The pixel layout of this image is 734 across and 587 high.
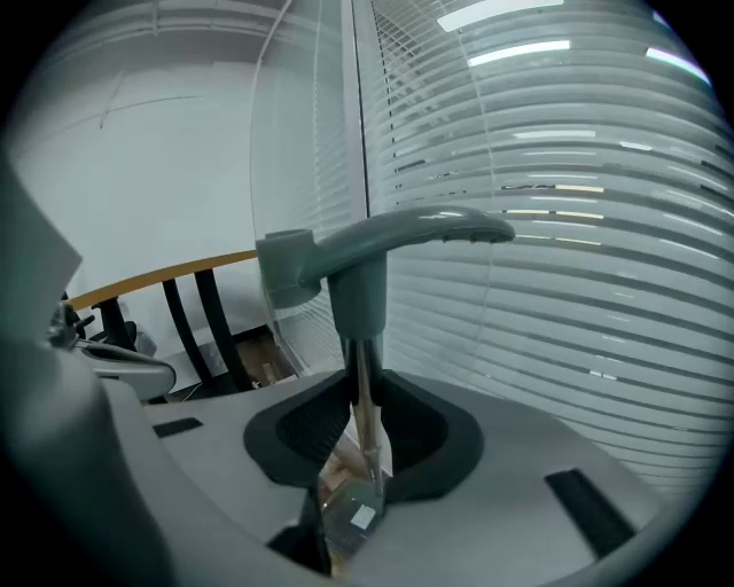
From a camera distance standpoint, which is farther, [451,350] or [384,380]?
[451,350]

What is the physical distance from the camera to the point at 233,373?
574 millimetres

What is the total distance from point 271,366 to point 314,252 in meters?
1.136

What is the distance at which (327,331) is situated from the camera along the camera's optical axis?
0.470 meters

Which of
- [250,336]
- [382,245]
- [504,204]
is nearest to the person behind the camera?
[382,245]

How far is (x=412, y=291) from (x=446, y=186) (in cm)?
12.4

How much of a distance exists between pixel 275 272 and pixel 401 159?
0.632ft

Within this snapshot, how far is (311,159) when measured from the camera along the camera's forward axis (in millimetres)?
309

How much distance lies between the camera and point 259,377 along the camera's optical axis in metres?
0.838

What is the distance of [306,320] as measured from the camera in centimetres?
58.5

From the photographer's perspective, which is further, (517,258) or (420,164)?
(420,164)

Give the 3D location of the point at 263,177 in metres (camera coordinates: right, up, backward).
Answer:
(-0.454, 0.484, -0.598)

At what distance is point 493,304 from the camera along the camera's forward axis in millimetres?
142

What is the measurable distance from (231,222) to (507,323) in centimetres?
120.6

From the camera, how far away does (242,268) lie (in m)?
0.971

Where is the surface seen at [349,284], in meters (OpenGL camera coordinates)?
(-0.008, 0.002, -0.070)

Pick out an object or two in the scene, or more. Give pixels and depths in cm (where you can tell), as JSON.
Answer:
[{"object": "pole", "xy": [364, 385], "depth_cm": 9.1}, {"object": "handle", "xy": [385, 237], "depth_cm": 6.1}, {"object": "pan", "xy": [352, 513]}]

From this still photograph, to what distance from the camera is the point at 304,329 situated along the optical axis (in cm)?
63.9
